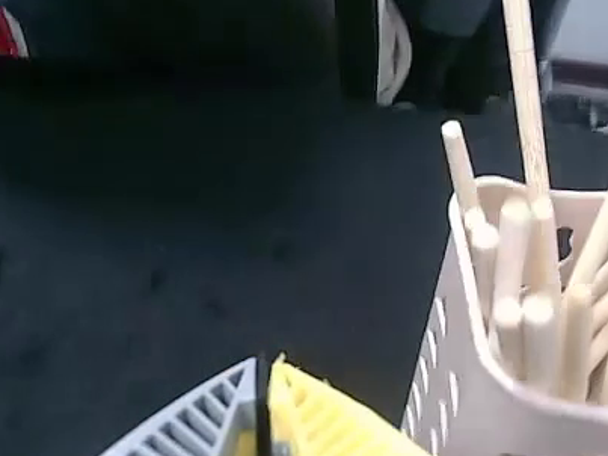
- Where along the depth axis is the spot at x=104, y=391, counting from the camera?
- 32.0 centimetres.
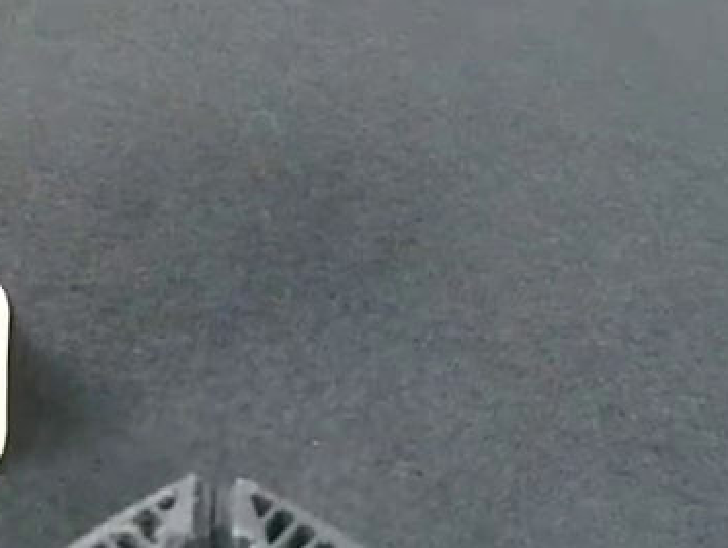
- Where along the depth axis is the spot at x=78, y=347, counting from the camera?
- 22.7 centimetres.
